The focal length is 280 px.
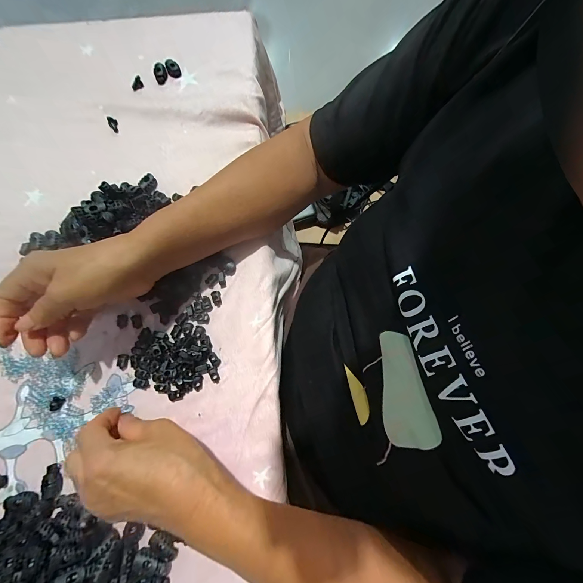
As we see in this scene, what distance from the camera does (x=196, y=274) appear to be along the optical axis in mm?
329

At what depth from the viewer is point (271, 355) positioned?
0.313m

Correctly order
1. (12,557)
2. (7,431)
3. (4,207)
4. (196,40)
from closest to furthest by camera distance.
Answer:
(12,557)
(7,431)
(4,207)
(196,40)

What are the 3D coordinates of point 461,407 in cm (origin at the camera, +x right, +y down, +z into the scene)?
(9.8, 6.7, 16.1)

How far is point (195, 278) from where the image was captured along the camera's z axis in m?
0.329

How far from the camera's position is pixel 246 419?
0.295 meters

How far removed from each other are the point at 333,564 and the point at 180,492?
125mm

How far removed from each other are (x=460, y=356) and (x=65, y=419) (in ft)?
1.232

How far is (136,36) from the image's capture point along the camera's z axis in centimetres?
44.9

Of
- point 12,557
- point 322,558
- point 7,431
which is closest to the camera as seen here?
point 322,558

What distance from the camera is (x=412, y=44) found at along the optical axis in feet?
0.685

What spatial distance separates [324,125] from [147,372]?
322mm

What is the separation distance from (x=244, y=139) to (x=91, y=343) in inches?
12.27

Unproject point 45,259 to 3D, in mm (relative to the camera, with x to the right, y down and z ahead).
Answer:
(-209, -27, 237)

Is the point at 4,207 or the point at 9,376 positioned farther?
the point at 4,207

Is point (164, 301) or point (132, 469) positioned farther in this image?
point (164, 301)

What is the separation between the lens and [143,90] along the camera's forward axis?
386mm

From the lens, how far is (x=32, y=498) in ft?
0.908

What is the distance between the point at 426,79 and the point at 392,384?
0.737ft

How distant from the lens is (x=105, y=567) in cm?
24.9

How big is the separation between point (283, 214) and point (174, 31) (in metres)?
0.407

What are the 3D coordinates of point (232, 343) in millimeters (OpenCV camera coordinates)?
(-67, 59, 315)
